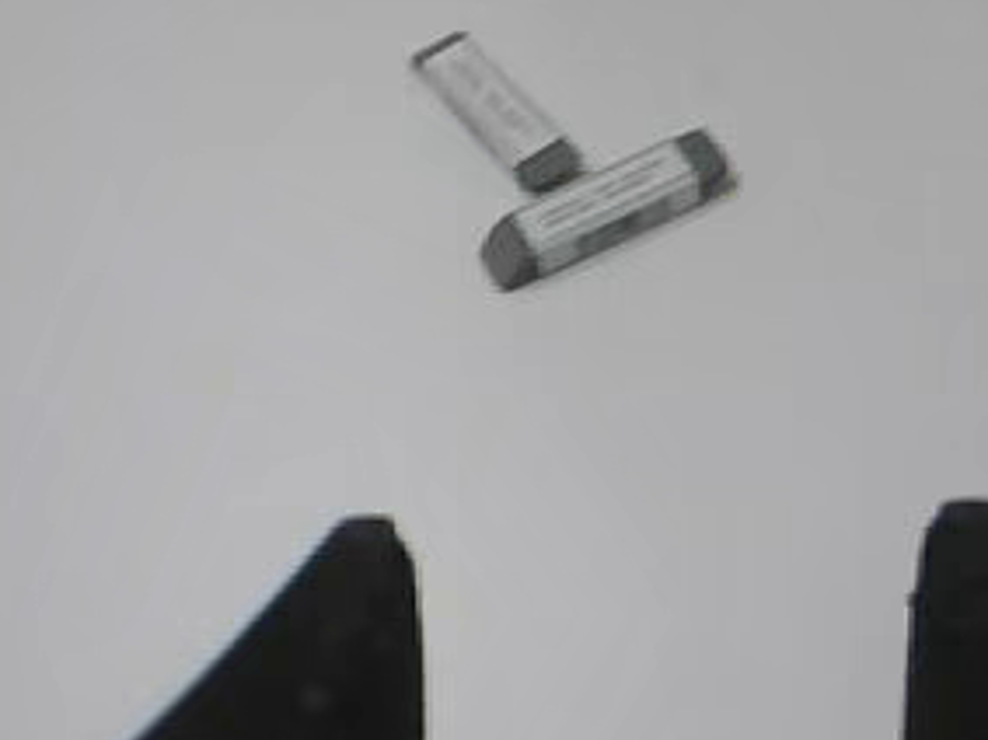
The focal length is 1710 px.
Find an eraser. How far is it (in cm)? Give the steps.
Pixel: (661, 183)
Edge pixels: (485, 264), (723, 156)
Apparent size = sqrt((723 - 485)**2 + (264 - 156)**2) = 261 px
Actual size ~ 6.4 cm
Depth = focal length * actual size / apparent size = 1710 * 6.4 / 261 = 41.9 cm
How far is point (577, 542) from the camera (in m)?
0.372
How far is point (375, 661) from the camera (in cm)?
10.3
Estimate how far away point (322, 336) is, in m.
0.408
